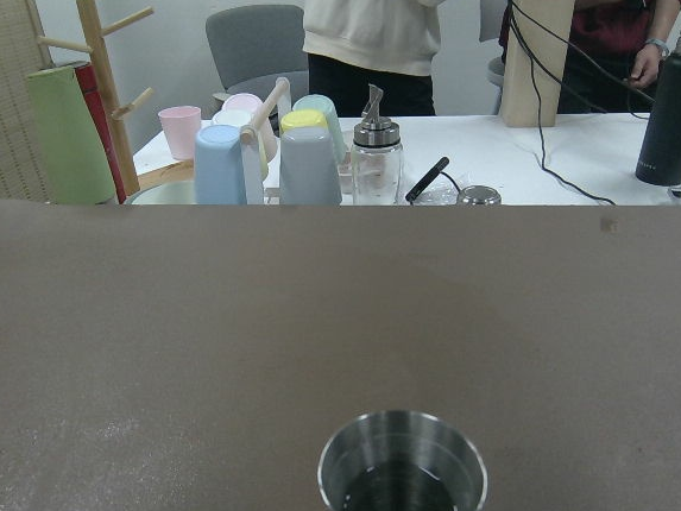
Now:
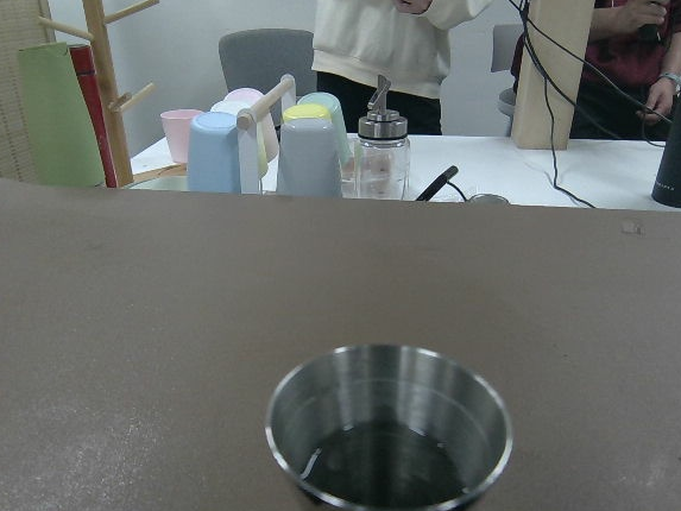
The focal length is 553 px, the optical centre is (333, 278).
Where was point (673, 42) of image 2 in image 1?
[658, 6]
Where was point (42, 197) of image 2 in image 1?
[62, 218]
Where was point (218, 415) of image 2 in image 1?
[252, 429]
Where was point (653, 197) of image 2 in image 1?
[636, 176]
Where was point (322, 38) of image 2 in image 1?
[312, 19]
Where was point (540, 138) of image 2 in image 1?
[528, 116]
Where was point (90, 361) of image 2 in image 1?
[136, 384]
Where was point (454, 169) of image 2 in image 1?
[446, 160]
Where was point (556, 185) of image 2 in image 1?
[545, 168]
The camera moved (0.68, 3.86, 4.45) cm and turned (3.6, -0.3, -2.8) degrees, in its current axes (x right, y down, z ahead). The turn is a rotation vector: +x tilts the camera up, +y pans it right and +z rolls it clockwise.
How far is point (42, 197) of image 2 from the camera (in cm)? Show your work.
Match in image 1: (62, 218)
Lens distortion: small
Corrected for the turn = (62, 218) rotated by (-3.6, 0.3, 2.8) degrees = (69, 240)
Parallax in y = 240 - 197 = 43 px
Pixels from centre = 240 - 278 = -38 px
Depth = (focal length × move down - pixels from centre × move ahead) / parallax = (553 × 3.86 - (-38) × 4.45) / 43 = (2134.58 - (-169.1)) / 43 = 2303.68 / 43 = 53.6 cm
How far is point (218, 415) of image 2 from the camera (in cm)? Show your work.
Match in image 1: (252, 429)
Lens distortion: small
Corrected for the turn = (252, 429) rotated by (-3.6, 0.3, 2.8) degrees = (245, 463)
Parallax in y = 463 - 415 = 48 px
Pixels from centre = 463 - 278 = 185 px
Depth = (focal length × move down - pixels from centre × move ahead) / parallax = (553 × 3.86 - 185 × 4.45) / 48 = (2134.58 - 823.25) / 48 = 1311.33 / 48 = 27.3 cm
